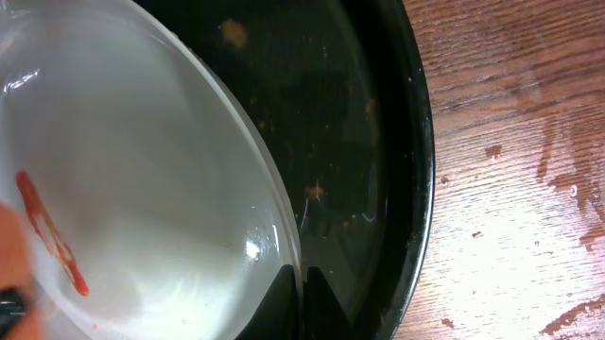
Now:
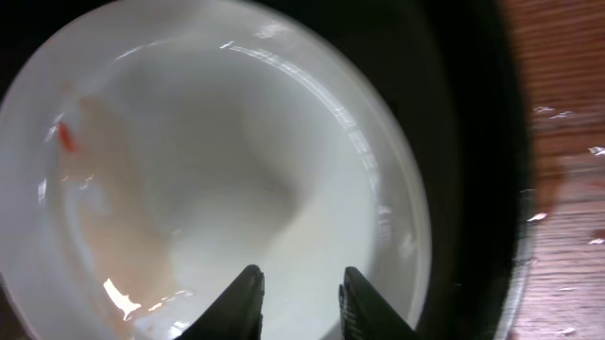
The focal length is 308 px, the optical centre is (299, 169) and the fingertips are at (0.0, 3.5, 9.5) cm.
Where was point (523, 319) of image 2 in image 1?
[445, 231]
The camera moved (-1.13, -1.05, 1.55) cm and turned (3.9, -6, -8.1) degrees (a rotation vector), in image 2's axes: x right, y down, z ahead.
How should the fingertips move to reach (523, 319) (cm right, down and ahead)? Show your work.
Match in image 1: (445, 231)
Lens distortion: small
Without the rotation = (445, 231) rotated by (-3.9, 6, 8.1) degrees = (477, 281)
Shift in x = 477 - 523 = -46 px
Pixels from centre = 477 - 299 = 178 px
Depth = (focal length · move right - pixels from centre · move ahead) / shift = (308 · (-1.13) - 178 · 1.55) / (-46) = (-348.04 - 275.9) / (-46) = -623.94 / (-46) = 13.6 cm
Right of the camera = (x - centre x) · depth / focal length = (523 - 299) · 13.6 / 308 = 9.9 cm
Down from the camera = (y - centre y) · depth / focal length = (319 - 169) · 13.6 / 308 = 6.6 cm
Offset = (right, down, depth) - fingertips = (9.9, 6.6, 13.6) - (0.0, 3.5, 9.5) = (9.9, 3.1, 4.1) cm
Would the fingertips close on that exact spot? no
